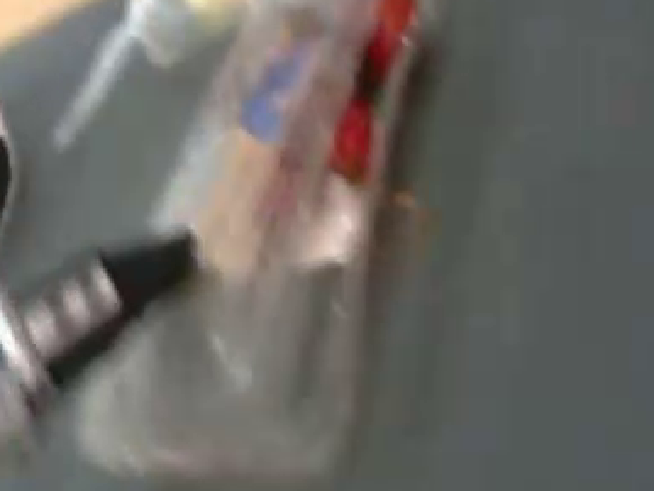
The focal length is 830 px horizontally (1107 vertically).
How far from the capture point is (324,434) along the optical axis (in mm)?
288

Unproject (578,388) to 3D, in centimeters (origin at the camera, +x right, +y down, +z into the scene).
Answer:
(7.4, 3.1, 25.1)

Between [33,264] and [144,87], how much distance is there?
109mm

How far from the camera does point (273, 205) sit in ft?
1.032

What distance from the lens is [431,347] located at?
0.285m

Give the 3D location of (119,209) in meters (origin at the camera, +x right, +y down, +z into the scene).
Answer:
(-0.112, -0.015, 0.435)

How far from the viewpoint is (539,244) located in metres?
0.286

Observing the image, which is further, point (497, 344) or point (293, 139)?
point (293, 139)

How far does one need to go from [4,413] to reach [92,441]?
101mm

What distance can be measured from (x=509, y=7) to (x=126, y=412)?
8.28 inches

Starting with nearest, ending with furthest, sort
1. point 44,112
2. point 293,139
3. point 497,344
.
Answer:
point 497,344 < point 293,139 < point 44,112

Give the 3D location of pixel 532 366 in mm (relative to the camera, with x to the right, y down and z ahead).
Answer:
(63, 28, 262)

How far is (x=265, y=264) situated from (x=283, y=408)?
4.1cm

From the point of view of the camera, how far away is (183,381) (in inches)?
12.72

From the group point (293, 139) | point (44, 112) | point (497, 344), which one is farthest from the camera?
point (44, 112)

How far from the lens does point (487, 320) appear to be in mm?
280

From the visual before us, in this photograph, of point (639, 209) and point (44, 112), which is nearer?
point (639, 209)

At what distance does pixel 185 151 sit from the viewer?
0.419m

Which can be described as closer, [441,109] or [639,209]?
[639,209]

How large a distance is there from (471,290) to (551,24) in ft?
0.352

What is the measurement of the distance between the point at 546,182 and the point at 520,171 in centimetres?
1.2

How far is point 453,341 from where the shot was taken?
283 millimetres

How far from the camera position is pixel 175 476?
31.1 centimetres
